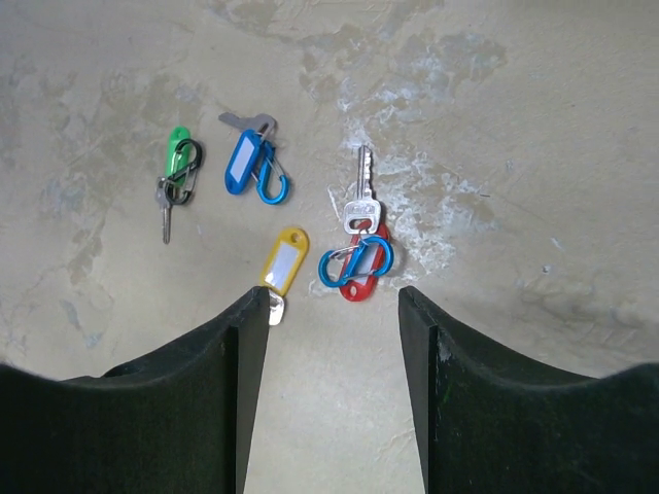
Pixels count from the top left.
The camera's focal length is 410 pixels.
The spot at pixel <42, 250> or the spot at pixel <474, 39>, farther from camera? Comparing how far the spot at pixel <42, 250> and the spot at pixel <474, 39> are from the camera, the farther is the spot at pixel <42, 250>.
Which is further off, the spot at pixel <75, 112> or the spot at pixel <593, 60>? Comparing the spot at pixel <75, 112> with the spot at pixel <593, 60>, the object at greater depth is the spot at pixel <75, 112>.
Depth to the spot at pixel <233, 408>, please. Measure in inches. The camera sees the spot at pixel <233, 408> at a depth of 3.8 inches.
Compute the depth of the spot at pixel <352, 474> in camera coordinates. Measure in inches. The range from the camera to the spot at pixel <352, 474> is 9.2 inches.
i need the depth for the spot at pixel <373, 249>
Measure in inches. Looking through the camera, the spot at pixel <373, 249> is about 9.0 inches away.
Distance, the spot at pixel <233, 408> to the spot at pixel <593, 60>? Measure in inches. Between the spot at pixel <233, 408> and the spot at pixel <593, 60>, the distance is 8.4 inches.
How far would I have to move to get from the spot at pixel <474, 39> to the spot at pixel <352, 474> in a straight line? Measure in inches. A string stretched from the spot at pixel <474, 39> to the spot at pixel <352, 474> would measure 9.9 inches.
